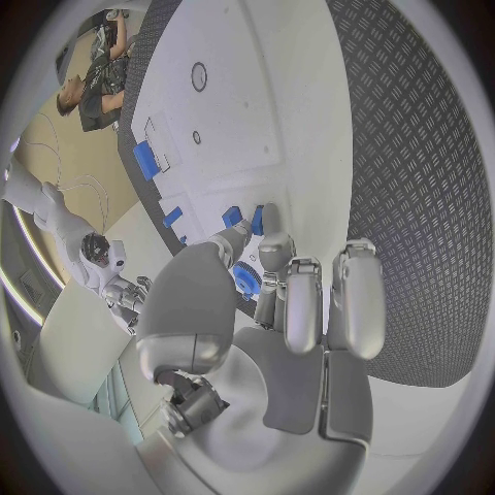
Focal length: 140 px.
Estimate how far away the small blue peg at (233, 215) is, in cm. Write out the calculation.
Actual size: about 2.0 cm
Endpoints: (225, 224), (239, 210)
Apparent size = sqrt((239 - 225)^2 + (224 - 210)^2) = 20 px
Distance from the camera = focal length * actual size / apparent size = 140 * 2.0 / 20 = 14.0 cm
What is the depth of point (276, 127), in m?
0.084
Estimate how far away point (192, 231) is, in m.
0.251
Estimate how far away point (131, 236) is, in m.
1.244
